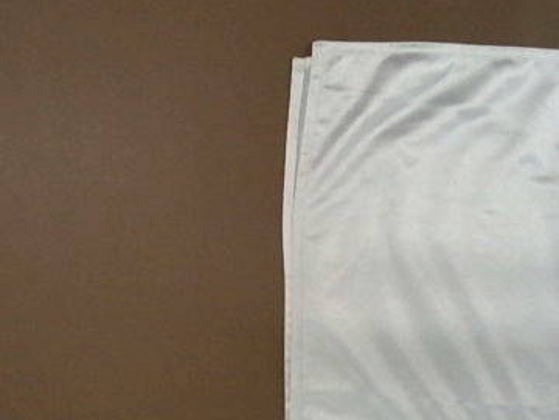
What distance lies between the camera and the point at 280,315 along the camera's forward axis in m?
0.59

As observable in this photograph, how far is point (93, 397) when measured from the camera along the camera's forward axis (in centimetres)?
57.3

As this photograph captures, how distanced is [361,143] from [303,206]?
0.08 metres

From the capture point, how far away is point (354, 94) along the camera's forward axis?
58.6 centimetres

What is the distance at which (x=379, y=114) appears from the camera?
0.59m

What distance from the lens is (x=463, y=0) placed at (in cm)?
59.5

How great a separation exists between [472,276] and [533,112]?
6.49 inches

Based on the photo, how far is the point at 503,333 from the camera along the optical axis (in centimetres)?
60.1

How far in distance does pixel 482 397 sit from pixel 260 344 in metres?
0.23

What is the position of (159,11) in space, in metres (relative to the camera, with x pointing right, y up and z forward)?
(-0.115, 0.188, 0.578)

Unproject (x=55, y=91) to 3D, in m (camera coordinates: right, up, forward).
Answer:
(-0.216, 0.114, 0.571)

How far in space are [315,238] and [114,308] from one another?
0.21 metres

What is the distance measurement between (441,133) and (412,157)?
0.04 meters

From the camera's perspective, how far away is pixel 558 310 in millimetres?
605

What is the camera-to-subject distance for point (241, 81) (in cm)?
58.3

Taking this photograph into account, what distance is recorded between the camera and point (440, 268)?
1.957 ft

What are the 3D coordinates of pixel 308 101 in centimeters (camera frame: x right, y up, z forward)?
(2.6, 10.2, 58.5)

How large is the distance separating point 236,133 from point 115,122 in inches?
4.61
